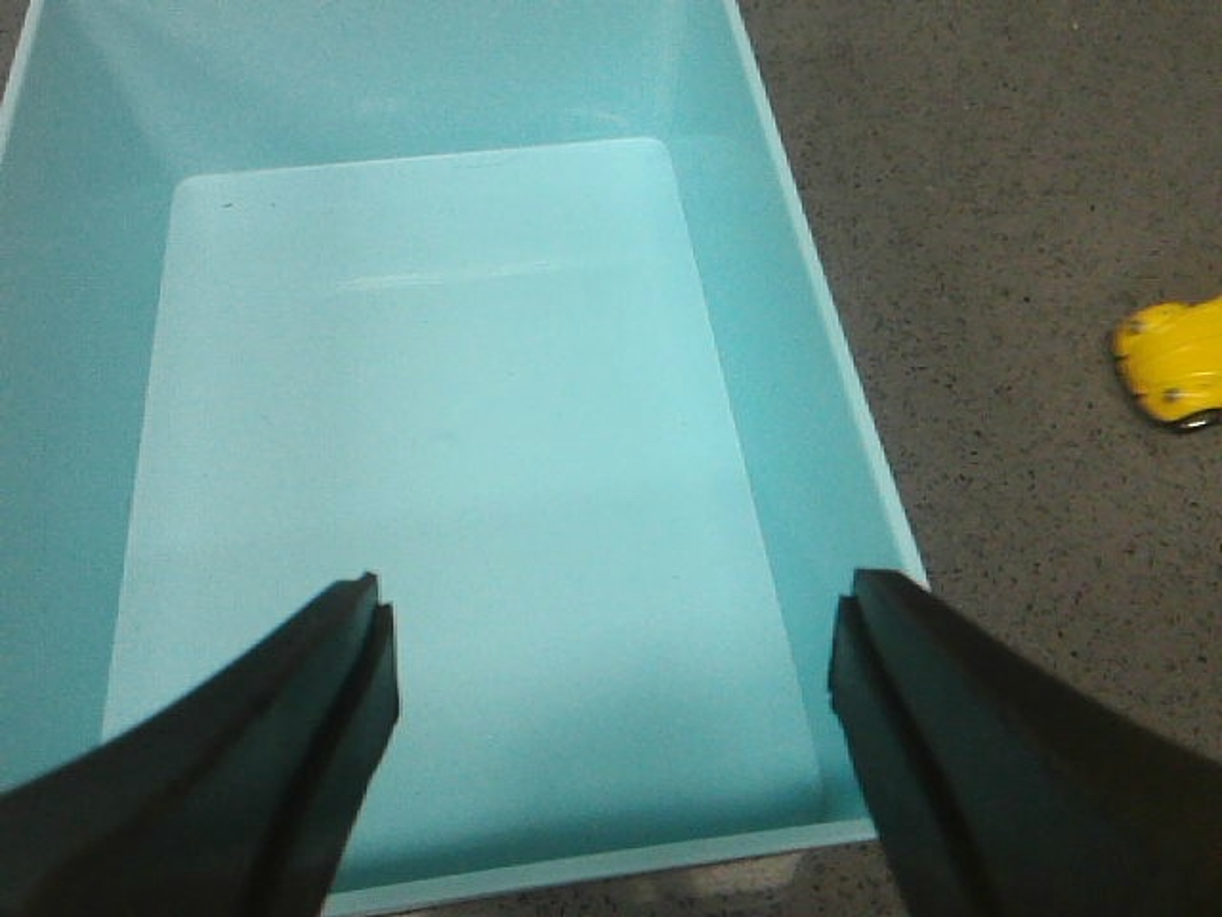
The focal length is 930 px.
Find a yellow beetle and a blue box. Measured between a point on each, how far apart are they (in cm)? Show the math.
Yellow beetle: at (1169, 344), depth: about 33.3 cm
Blue box: at (430, 295), depth: about 37.8 cm
Difference in the image plane: about 27.1 cm
Depth difference = 37.8 - 33.3 = 4.5 cm
Straight-line distance = sqrt(difference in the image plane^2 + depth difference^2) = sqrt(27.1^2 + 4.5^2) = 27.5 cm
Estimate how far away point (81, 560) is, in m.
0.29
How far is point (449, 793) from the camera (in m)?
0.28
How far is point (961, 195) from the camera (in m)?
0.41
